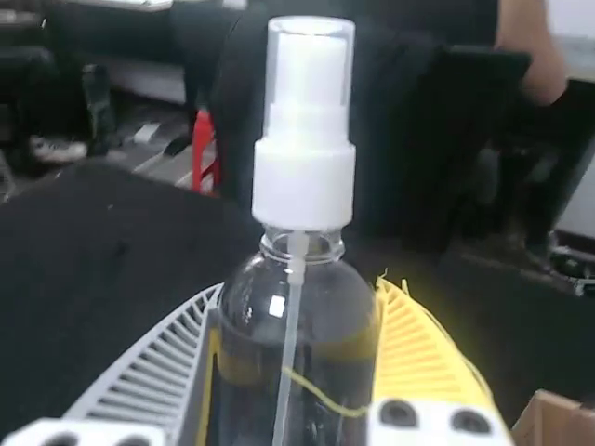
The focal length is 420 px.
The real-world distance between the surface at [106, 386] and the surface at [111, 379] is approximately 2 millimetres.
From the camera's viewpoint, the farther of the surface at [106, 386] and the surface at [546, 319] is the surface at [546, 319].
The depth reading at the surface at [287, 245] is 101 millimetres.
